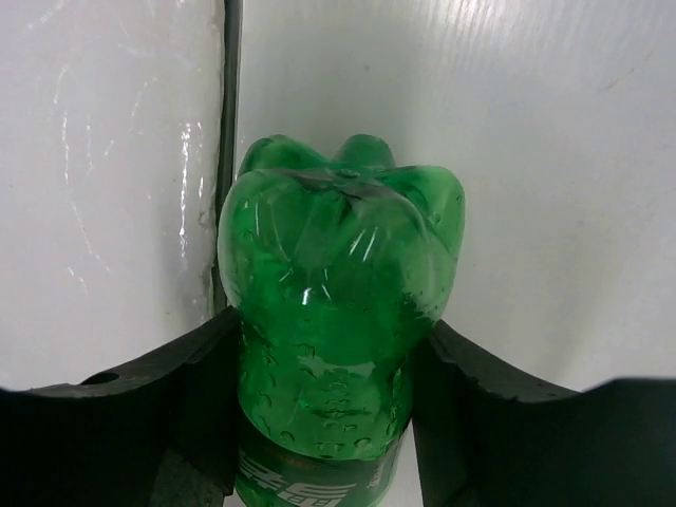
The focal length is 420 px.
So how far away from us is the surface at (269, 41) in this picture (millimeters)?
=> In this image, the depth of the surface at (269, 41) is roughly 125 mm.
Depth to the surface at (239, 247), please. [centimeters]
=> The camera is separated from the surface at (239, 247) by 9.4 cm.
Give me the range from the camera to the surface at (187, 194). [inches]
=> Along the camera's viewing axis, the surface at (187, 194) is 5.7 in out.
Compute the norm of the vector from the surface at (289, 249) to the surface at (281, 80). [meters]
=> In the real scene, the surface at (289, 249) and the surface at (281, 80) are separated by 0.067 m, point to point.
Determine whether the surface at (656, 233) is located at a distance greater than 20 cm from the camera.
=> No.
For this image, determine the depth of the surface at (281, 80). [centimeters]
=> Relative to the camera, the surface at (281, 80) sits at a depth of 13.0 cm.
